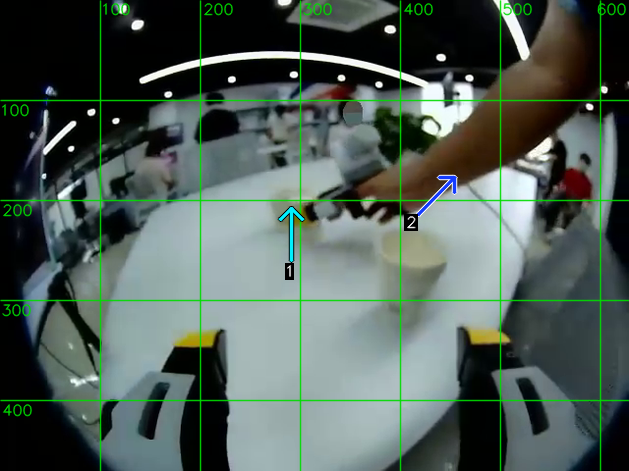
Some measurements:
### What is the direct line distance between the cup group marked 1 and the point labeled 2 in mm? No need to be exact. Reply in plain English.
Around 270 mm, point to point.

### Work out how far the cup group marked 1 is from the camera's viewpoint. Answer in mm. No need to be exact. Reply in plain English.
Approximately 365 mm.

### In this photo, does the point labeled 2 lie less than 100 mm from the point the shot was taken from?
Nope.

